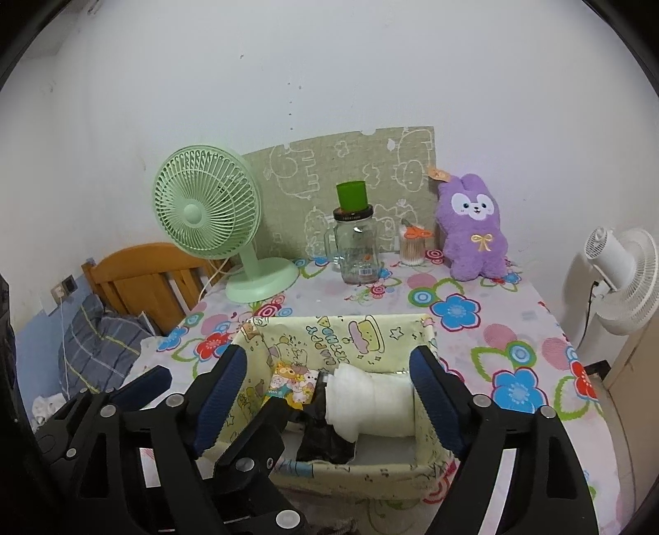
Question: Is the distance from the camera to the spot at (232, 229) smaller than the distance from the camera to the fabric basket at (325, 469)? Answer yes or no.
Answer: No

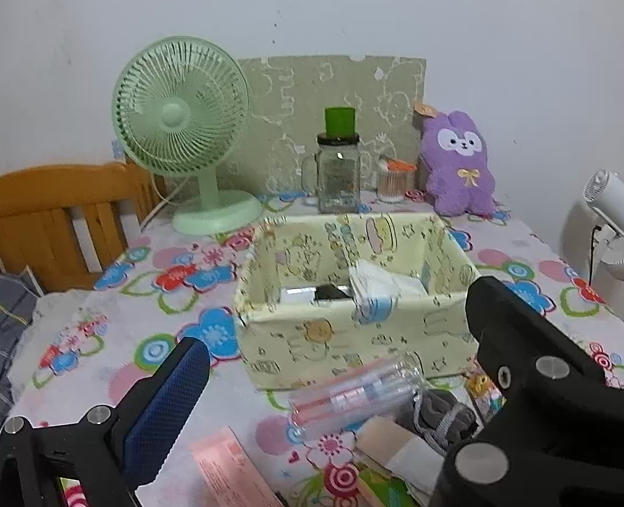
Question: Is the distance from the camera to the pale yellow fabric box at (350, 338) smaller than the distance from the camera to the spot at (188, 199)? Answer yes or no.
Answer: Yes

